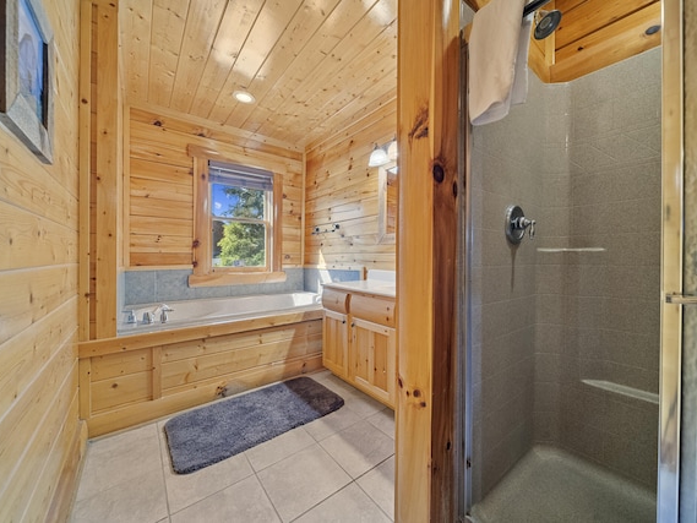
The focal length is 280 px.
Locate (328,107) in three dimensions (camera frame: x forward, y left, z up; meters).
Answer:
(2.74, 0.18, 1.49)

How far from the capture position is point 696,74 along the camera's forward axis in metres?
0.52

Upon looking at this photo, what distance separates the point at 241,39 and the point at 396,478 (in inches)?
99.6

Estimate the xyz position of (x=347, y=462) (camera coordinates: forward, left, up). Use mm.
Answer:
(1481, -1, -1048)

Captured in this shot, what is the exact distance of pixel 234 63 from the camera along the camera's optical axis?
2.11 m

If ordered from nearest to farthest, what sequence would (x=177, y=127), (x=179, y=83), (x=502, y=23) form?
(x=502, y=23) → (x=179, y=83) → (x=177, y=127)

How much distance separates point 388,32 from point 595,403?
239 cm

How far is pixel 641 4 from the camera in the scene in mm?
1271

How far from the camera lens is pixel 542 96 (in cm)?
139

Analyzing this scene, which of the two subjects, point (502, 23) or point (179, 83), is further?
point (179, 83)

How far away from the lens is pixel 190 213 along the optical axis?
9.95ft

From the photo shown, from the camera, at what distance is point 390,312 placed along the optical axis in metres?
1.83

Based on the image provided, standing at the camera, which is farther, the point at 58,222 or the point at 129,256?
the point at 129,256

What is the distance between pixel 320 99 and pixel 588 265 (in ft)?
8.02

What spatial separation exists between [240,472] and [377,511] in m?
0.69

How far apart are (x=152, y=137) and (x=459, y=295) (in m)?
3.22

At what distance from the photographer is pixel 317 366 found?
264cm

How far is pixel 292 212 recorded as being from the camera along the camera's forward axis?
3.65m

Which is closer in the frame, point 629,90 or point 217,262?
point 629,90

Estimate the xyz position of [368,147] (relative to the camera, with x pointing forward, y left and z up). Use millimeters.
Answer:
(2822, -209, 1139)

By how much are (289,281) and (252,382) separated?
1.53 meters

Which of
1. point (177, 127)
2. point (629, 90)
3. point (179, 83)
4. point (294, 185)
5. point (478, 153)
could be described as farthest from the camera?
point (294, 185)

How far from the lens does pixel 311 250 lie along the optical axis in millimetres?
3638
